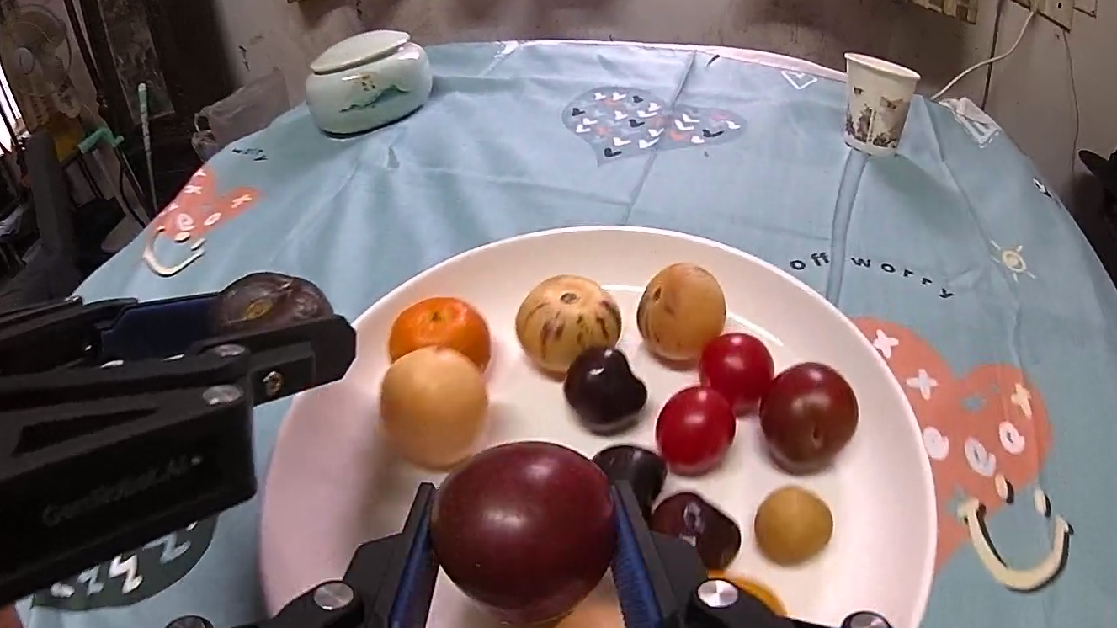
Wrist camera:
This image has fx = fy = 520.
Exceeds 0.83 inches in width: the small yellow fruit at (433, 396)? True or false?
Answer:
true
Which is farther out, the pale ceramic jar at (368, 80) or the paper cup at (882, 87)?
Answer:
the pale ceramic jar
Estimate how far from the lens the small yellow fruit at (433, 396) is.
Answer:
7.3 inches
